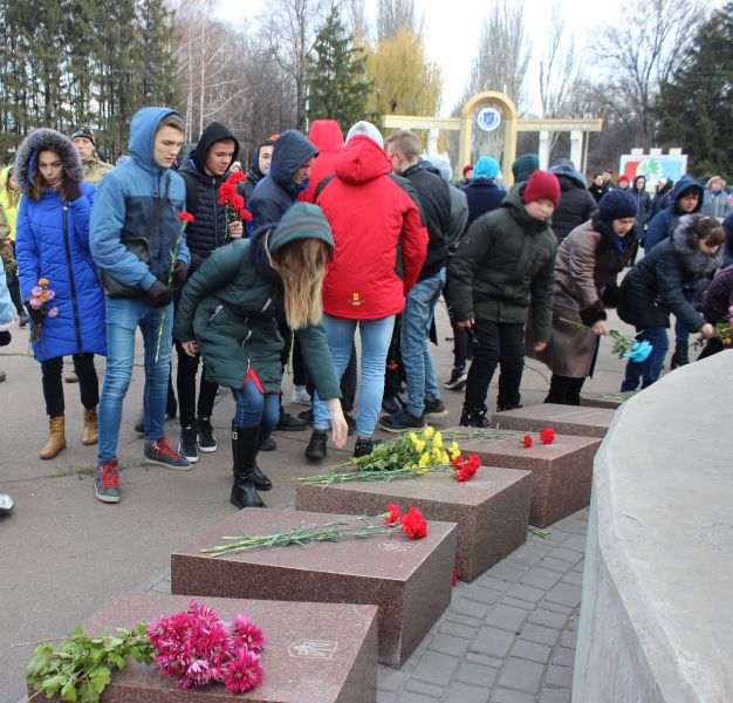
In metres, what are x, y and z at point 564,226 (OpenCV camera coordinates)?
(1.96, -1.23, 7.80)

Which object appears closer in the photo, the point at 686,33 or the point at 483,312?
the point at 483,312

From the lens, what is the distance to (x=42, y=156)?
442 centimetres

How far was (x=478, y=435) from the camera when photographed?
4598mm

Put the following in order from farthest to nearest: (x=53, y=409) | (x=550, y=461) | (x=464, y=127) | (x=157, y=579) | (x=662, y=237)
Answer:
(x=464, y=127) → (x=662, y=237) → (x=53, y=409) → (x=550, y=461) → (x=157, y=579)

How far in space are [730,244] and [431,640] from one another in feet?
17.3

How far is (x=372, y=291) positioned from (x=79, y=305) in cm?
170

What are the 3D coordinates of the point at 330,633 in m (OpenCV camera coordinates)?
(-0.10, 0.78, 2.19)

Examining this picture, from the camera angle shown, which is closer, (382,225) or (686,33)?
(382,225)

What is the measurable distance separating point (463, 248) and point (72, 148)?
245cm

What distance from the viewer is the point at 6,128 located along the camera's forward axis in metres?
27.9

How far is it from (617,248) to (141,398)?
150 inches

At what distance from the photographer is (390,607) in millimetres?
2607

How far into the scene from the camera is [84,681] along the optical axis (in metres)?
2.00

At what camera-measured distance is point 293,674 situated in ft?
6.51

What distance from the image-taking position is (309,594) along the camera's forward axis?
8.80 ft

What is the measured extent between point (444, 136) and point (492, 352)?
1720 inches

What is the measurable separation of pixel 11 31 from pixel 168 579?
1193 inches

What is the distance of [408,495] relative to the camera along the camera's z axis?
3.44 m

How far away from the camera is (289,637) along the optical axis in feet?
7.09

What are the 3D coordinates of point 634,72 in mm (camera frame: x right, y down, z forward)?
(17835, -18616, 52688)

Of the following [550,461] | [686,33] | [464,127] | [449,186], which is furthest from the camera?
[686,33]

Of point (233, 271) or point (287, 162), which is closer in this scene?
point (233, 271)
